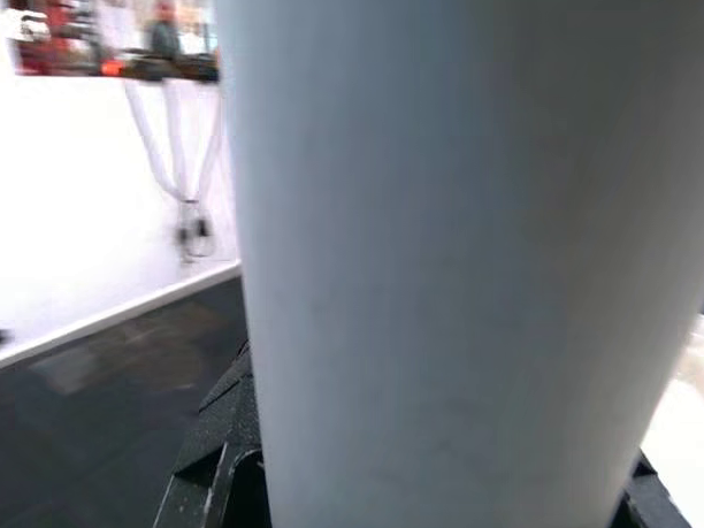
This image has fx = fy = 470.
The white leg @ 438,265 has a depth from the camera of 1.7 inches.
The point at 391,299 is at a depth of 1.7 inches.
As for the point at 266,511 and the point at 633,113, the farther away is the point at 266,511.
The camera sees the point at 477,14 at a depth of 1.3 inches.
Looking through the camera, the point at 491,129 is about 1.4 inches away.
